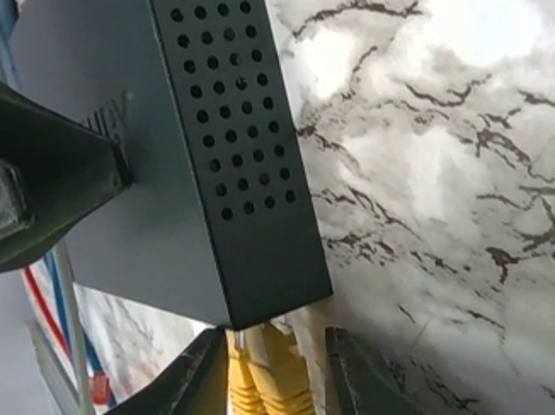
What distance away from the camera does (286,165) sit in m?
0.143

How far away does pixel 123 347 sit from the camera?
35.9 centimetres

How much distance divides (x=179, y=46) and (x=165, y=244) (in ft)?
0.159

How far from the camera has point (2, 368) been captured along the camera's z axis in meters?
0.768

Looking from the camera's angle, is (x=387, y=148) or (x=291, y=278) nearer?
(x=387, y=148)

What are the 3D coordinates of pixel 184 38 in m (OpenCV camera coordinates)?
(-0.018, -0.033, 0.135)

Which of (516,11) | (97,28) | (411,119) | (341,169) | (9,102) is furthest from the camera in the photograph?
(9,102)

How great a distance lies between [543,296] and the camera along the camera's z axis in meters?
0.095

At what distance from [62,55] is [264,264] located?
0.325 feet

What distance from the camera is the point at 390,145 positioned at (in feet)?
0.385

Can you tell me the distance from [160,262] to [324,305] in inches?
1.69

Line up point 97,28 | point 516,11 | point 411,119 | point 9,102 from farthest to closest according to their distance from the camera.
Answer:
point 9,102 → point 97,28 → point 411,119 → point 516,11

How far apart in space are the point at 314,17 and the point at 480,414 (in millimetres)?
79

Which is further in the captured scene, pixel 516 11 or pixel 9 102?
pixel 9 102

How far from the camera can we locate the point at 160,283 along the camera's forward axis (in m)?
0.171

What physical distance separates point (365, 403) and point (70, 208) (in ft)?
0.364

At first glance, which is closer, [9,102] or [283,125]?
[283,125]

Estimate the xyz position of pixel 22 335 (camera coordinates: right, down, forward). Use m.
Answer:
(-0.291, 0.148, 0.767)

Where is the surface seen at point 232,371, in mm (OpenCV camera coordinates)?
(-11, 41, 166)

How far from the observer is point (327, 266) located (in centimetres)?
14.7

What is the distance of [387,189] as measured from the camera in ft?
0.399

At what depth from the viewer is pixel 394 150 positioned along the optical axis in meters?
0.117

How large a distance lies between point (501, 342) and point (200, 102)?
7.3 centimetres
